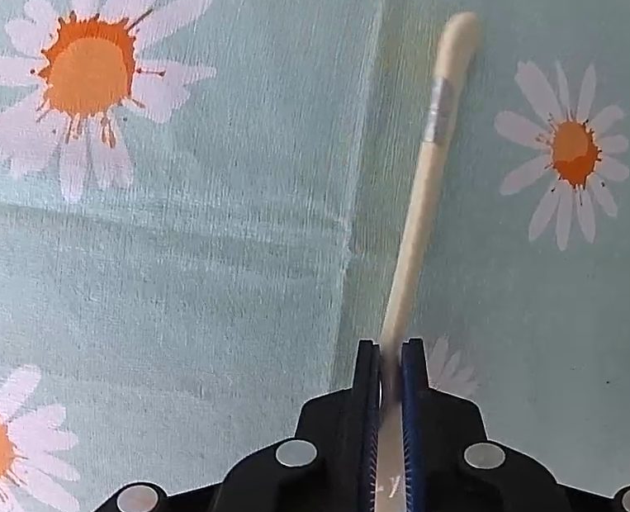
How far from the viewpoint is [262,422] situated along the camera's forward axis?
0.447 ft

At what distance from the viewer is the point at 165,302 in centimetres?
12.7

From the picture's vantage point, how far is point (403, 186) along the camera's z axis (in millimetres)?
143

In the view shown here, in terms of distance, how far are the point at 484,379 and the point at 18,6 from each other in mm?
179

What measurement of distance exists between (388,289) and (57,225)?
0.302 ft

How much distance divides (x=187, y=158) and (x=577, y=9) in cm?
14.9

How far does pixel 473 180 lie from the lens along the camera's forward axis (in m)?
0.15

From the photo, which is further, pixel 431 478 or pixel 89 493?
pixel 89 493

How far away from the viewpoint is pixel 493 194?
0.497 feet

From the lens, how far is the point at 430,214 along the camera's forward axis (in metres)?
0.15

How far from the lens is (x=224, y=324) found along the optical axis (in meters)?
0.13

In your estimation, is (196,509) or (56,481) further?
(56,481)

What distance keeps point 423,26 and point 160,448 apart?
14.3 centimetres

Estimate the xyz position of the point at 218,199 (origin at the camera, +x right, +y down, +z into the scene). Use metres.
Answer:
(-0.025, -0.014, 0.129)

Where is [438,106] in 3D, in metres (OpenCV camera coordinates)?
(0.036, -0.044, 0.144)

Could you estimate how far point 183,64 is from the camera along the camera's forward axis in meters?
0.12

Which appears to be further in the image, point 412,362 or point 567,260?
point 567,260
